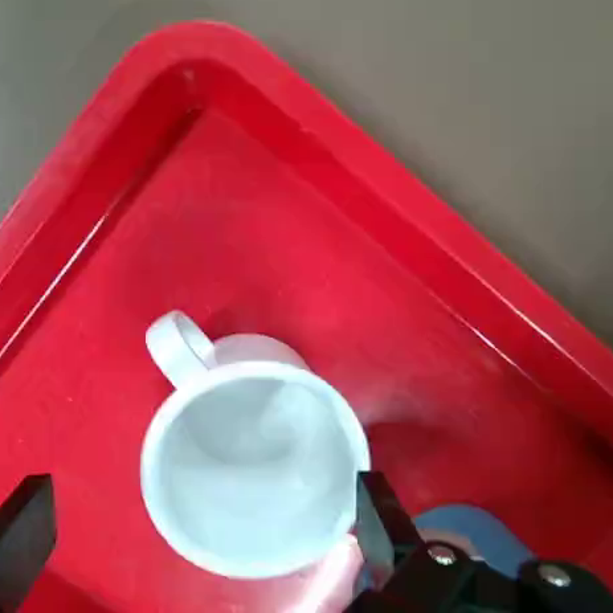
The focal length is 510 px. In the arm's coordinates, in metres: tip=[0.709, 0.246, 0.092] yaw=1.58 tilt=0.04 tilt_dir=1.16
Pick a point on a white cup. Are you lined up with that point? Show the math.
White cup: at (254, 450)
Spot straight below the gripper: (212, 404)
Error right in the image: about 0.019 m
Error up in the image: about -0.020 m
Image right, in the arm's axes = (cos(yaw), sin(yaw)) = (cos(1.58), sin(1.58)) = (-0.009, 1.000)
Image up, in the arm's axes = (-sin(yaw), cos(yaw)) = (-1.000, -0.009)
Move = error right * image right + error up * image up = 0.019 * (-0.009, 1.000) + (-0.020) * (-1.000, -0.009) = (0.020, 0.019) m
New position = tip + move = (0.709, 0.246) + (0.020, 0.019) = (0.729, 0.265) m
Length of the move = sqrt(0.020^2 + 0.019^2) = 0.028 m
Lined up (within 0.02 m)? 0.028 >= 0.02, so no
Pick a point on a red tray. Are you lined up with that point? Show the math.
Red tray: at (207, 189)
Spot straight below the gripper: (212, 404)
Error right in the image: about 0.000 m
Error up in the image: about 0.091 m
Image right, in the arm's axes = (cos(yaw), sin(yaw)) = (cos(1.58), sin(1.58)) = (-0.009, 1.000)
Image up, in the arm's axes = (-sin(yaw), cos(yaw)) = (-1.000, -0.009)
Move = error right * image right + error up * image up = 0.000 * (-0.009, 1.000) + 0.091 * (-1.000, -0.009) = (-0.091, -0.001) m
New position = tip + move = (0.709, 0.246) + (-0.091, -0.001) = (0.618, 0.245) m
Length of the move = sqrt((-0.091)^2 + (-0.001)^2) = 0.091 m
Lined up (within 0.02 m)? 0.091 >= 0.02, so no
